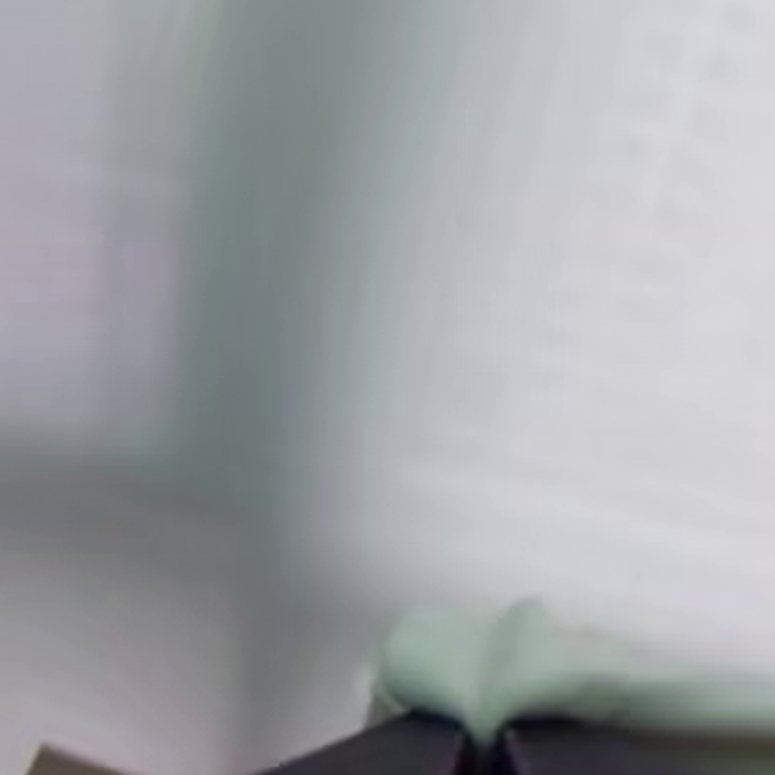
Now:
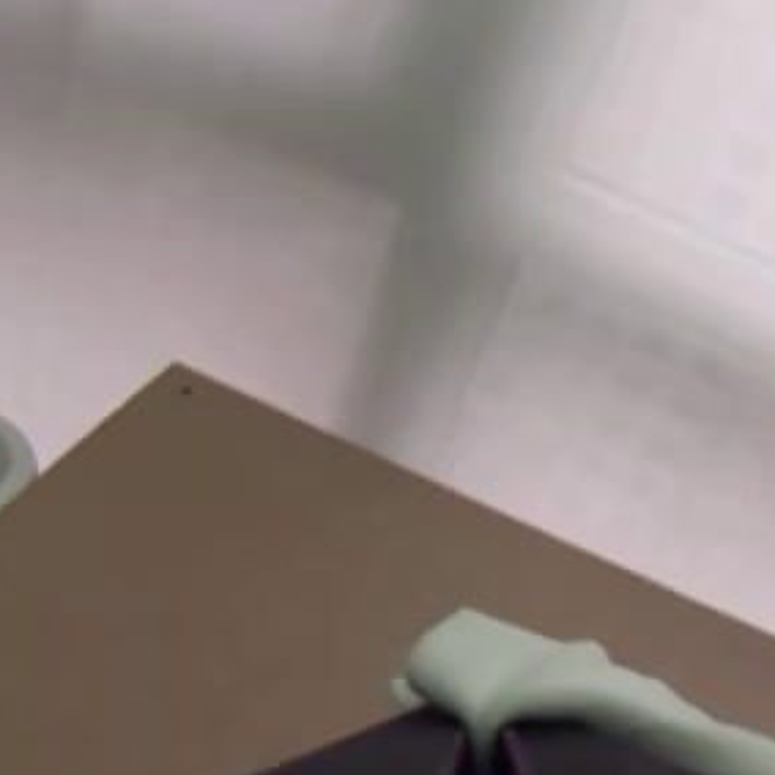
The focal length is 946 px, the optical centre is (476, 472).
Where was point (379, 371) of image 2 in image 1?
[252, 722]
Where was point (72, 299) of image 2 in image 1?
out of view
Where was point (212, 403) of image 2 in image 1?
out of view
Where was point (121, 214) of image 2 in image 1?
out of view
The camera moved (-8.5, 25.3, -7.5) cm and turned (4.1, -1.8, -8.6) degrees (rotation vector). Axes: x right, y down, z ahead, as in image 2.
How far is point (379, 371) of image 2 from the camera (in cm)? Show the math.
Match in image 1: (252, 722)
Lens distortion: too large to triangulate
Depth by eye ≈ 65.7 cm
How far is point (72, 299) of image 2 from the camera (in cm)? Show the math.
Match in image 1: out of view, so can't triangulate
Depth by eye ≈ 67.1 cm
